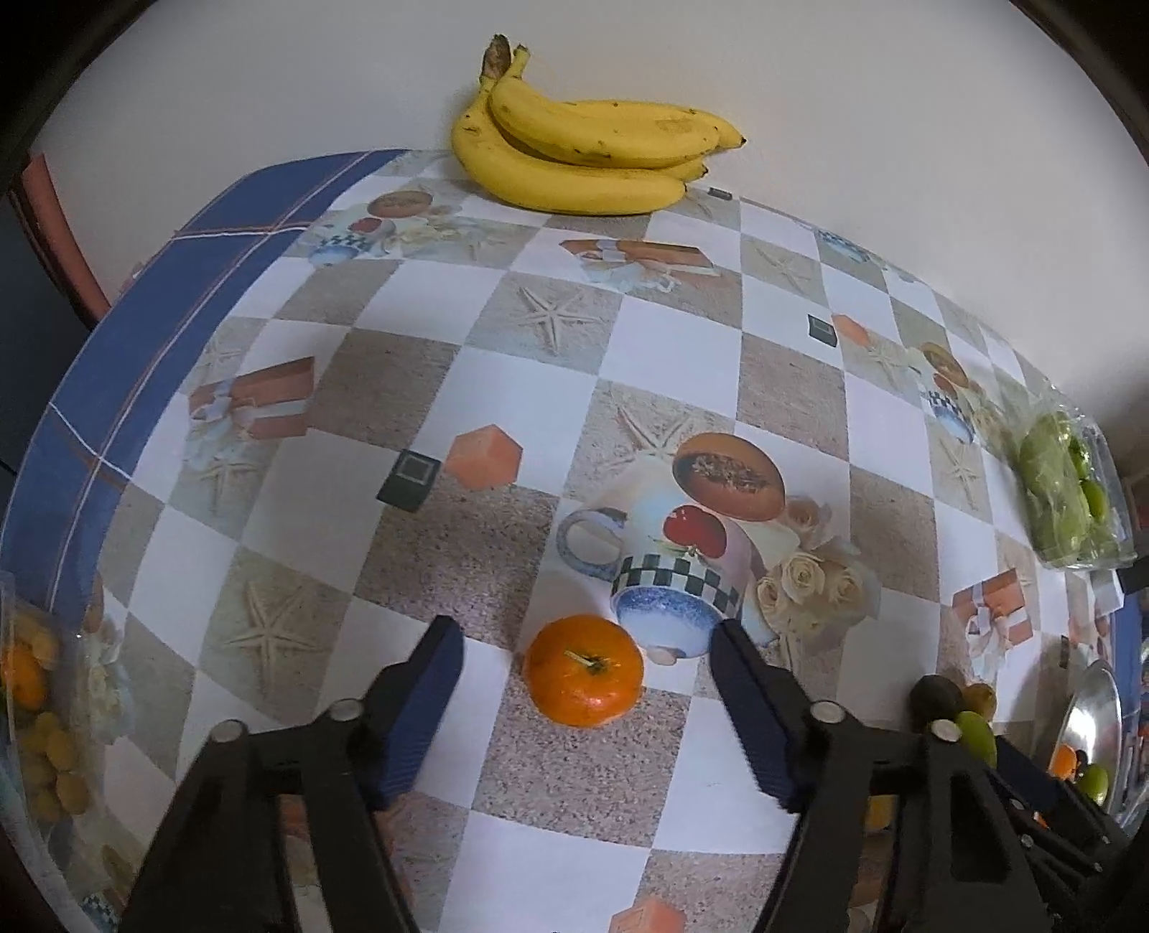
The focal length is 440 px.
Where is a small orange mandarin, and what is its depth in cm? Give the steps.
Pixel: (584, 672)
Opposite edges: (528, 692), (638, 650)
Apparent span = √((638 - 528)² + (692 - 650)²) = 118 px
Actual span ≈ 3.6 cm
Depth = focal length · actual span / apparent span = 440 · 3.6 / 118 = 13.4 cm
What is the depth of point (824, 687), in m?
0.153
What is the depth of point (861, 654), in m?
0.159
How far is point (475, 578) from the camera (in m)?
0.159
